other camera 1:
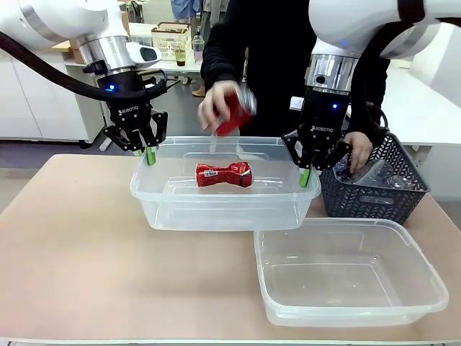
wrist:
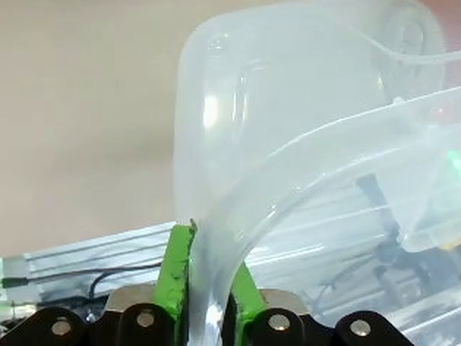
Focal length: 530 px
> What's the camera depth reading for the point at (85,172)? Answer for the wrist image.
Around 15.8 inches
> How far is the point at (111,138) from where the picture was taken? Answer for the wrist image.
Around 15.2 inches
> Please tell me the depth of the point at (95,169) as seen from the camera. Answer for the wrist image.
Around 15.8 inches
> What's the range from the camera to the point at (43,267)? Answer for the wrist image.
Around 26.9 inches
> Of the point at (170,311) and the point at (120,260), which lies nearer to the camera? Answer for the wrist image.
The point at (170,311)
